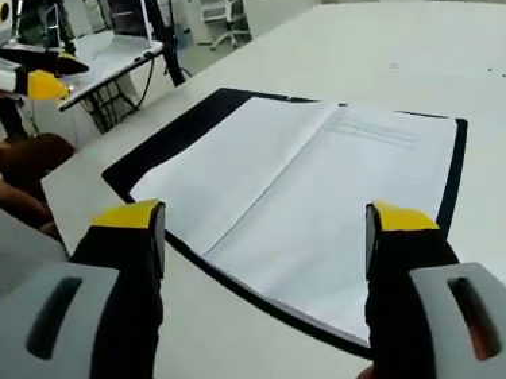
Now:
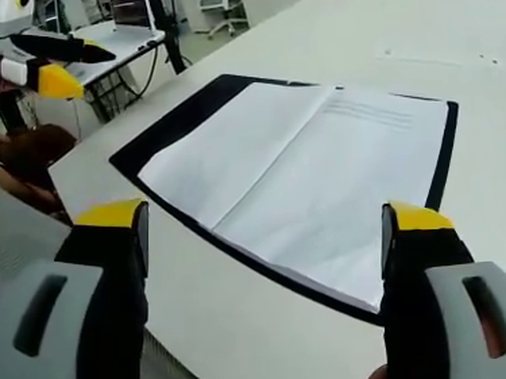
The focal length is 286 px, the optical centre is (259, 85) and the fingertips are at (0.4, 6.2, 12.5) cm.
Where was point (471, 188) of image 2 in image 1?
[481, 206]
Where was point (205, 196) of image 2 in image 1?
[198, 219]
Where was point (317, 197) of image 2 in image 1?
[319, 222]
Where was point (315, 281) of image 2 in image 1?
[313, 317]
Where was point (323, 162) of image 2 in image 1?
[325, 185]
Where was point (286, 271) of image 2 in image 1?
[283, 306]
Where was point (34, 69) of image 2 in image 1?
[23, 79]
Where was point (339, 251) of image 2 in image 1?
[340, 284]
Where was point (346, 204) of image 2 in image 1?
[348, 230]
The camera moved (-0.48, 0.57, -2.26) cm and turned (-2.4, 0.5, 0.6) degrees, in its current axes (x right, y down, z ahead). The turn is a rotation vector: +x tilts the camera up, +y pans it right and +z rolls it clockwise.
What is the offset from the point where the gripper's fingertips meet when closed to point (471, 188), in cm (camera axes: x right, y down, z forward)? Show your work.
Same point in image 1: (481, 206)
Lens distortion: too large to triangulate
Depth by eye ≈ 22.5 cm
Right of the camera ≈ 22.3 cm
Down from the camera ≈ 10.8 cm
Offset = (right, down, depth) - fingertips = (22.3, 10.8, 22.5) - (0.4, 6.2, 12.5) = (21.9, 4.6, 10.0) cm
Between the fingers? no
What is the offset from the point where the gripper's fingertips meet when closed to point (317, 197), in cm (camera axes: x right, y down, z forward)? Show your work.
Same point in image 1: (319, 222)
Lens distortion: too large to triangulate
Depth by eye ≈ 27.6 cm
Right of the camera ≈ 6.1 cm
Down from the camera ≈ 11.7 cm
Offset = (right, down, depth) - fingertips = (6.1, 11.7, 27.6) - (0.4, 6.2, 12.5) = (5.7, 5.5, 15.1) cm
Between the fingers? no
